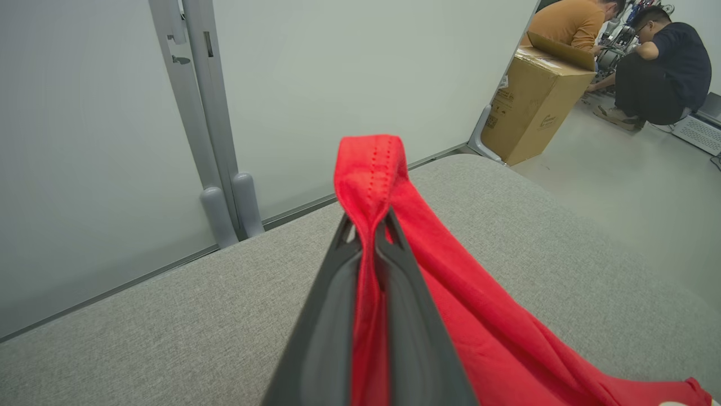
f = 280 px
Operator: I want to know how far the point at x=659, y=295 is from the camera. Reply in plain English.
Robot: Relative to the camera, the point at x=659, y=295 sits at a depth of 29.4 cm.
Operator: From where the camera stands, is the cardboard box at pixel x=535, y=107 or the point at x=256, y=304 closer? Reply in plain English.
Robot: Comparing the cardboard box at pixel x=535, y=107 and the point at x=256, y=304, the smaller distance from the camera belongs to the point at x=256, y=304.
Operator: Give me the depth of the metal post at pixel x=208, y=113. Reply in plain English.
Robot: The photo places the metal post at pixel x=208, y=113 at a depth of 41.4 cm.
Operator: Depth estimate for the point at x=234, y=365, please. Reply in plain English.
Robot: The camera is separated from the point at x=234, y=365 by 19.0 cm.
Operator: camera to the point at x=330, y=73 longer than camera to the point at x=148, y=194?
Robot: Yes.
